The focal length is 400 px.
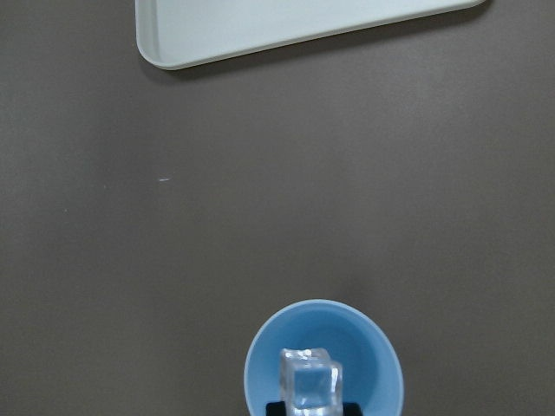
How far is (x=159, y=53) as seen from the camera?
1.151ft

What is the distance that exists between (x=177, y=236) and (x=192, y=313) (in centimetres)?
5.9

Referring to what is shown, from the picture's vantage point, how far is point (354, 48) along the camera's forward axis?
324 mm

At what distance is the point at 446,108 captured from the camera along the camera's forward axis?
0.985 ft

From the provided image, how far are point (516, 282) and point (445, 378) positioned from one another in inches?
3.10

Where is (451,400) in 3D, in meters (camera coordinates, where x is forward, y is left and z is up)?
(0.253, -0.109, -0.123)

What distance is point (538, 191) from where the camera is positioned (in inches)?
10.85

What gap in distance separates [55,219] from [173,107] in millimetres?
133

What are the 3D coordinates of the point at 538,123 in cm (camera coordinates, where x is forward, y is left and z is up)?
(28.7, -18.6, 6.0)

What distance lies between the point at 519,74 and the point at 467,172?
87 millimetres

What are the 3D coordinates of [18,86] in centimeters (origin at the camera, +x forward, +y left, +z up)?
(36.8, 24.0, 11.1)

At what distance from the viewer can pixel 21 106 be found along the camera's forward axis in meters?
0.362

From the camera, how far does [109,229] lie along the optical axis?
1.046ft

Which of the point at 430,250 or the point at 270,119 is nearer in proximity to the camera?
the point at 430,250

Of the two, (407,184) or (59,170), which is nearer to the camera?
(407,184)

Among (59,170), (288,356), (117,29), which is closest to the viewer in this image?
(288,356)

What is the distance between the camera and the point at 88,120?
1.138 feet

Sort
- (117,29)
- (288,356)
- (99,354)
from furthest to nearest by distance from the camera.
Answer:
(117,29) → (99,354) → (288,356)

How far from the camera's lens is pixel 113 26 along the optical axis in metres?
0.368

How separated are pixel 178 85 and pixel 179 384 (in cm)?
23.7

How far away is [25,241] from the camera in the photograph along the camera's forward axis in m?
0.328

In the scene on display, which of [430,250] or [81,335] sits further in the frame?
[81,335]

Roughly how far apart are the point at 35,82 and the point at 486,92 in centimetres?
38.4
